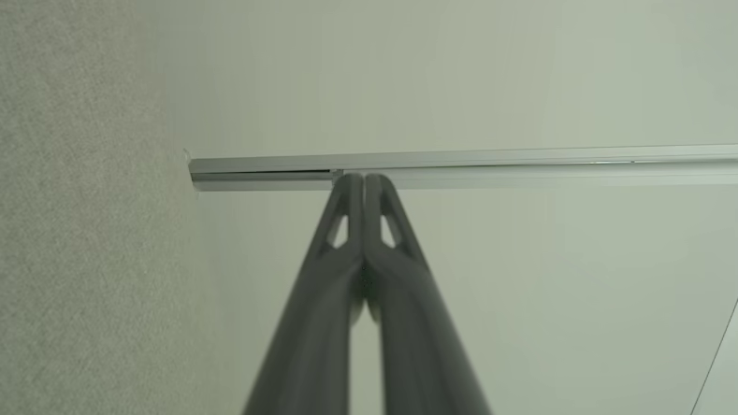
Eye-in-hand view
camera range to the point at x=611, y=173: 29.4 inches
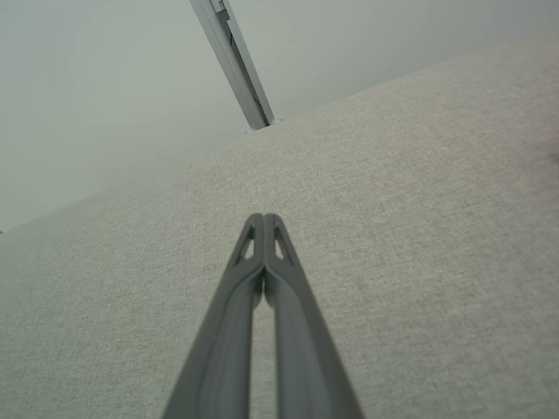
camera range to the point at x=558, y=383: 4.3 inches
